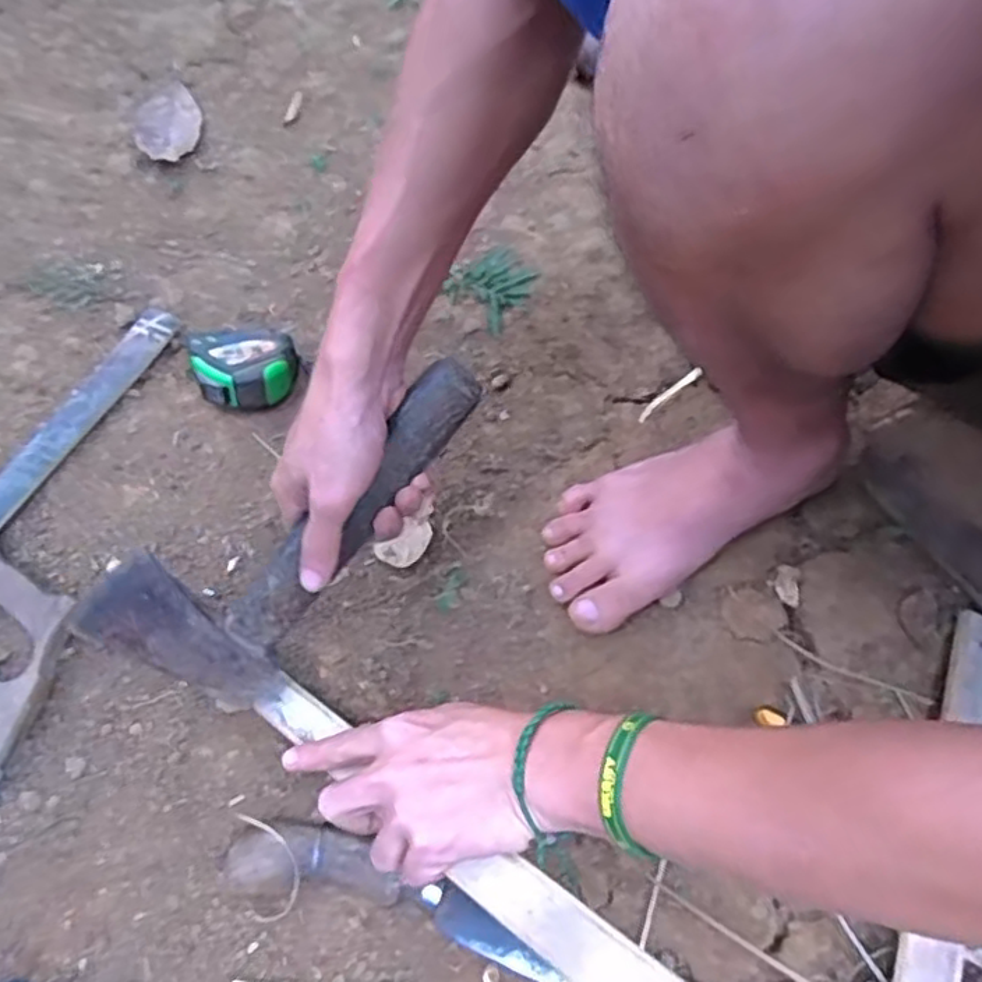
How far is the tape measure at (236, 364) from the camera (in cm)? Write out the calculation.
Edge pixels: (190, 369), (300, 369)
True size: about 8.7 cm
Size in pixels = 300 - 190 = 110 px
Focal length: about 810 px
Depth = focal length * true size / size in pixels = 810 * 8.7 / 110 = 64.1 cm
